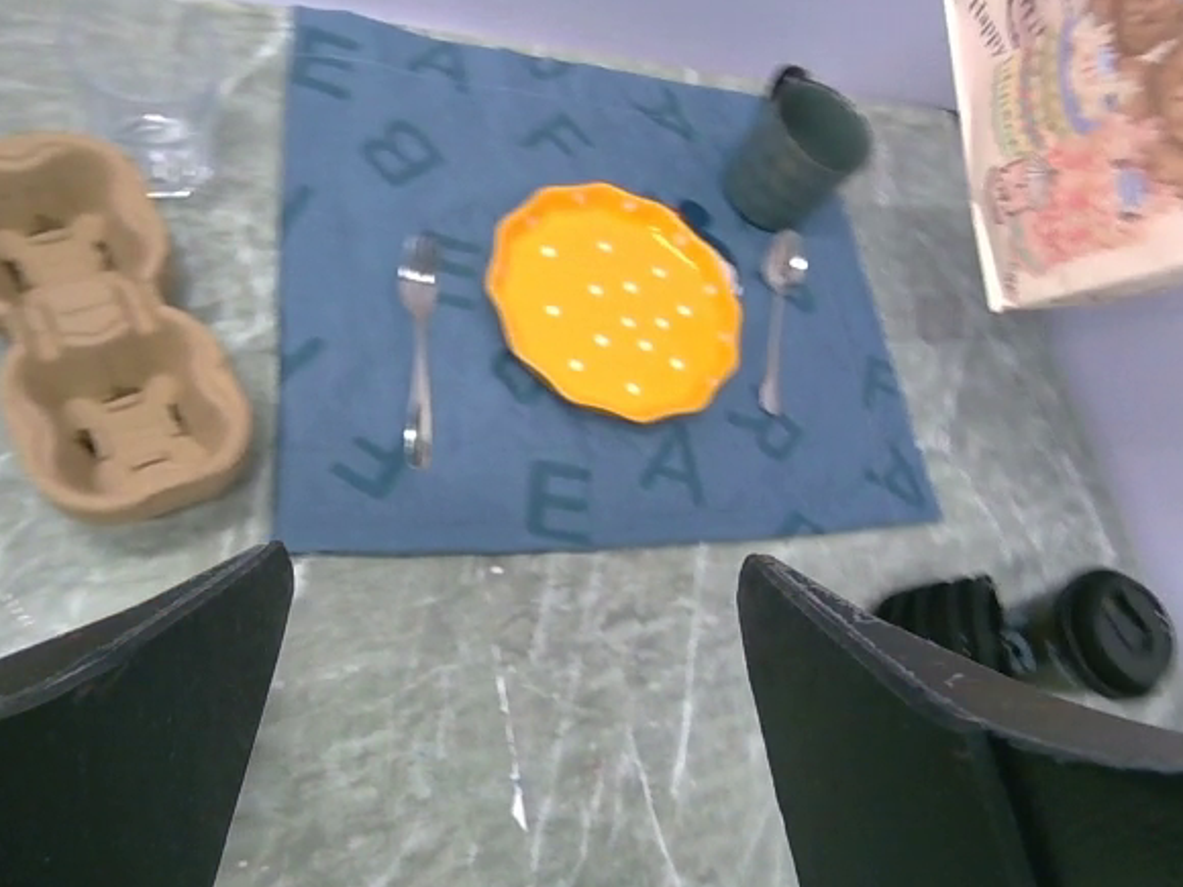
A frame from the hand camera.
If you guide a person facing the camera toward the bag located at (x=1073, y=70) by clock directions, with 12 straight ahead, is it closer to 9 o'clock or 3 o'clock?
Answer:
9 o'clock
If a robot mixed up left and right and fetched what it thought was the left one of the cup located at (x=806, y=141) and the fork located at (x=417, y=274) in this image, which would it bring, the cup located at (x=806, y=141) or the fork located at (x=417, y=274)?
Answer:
the cup
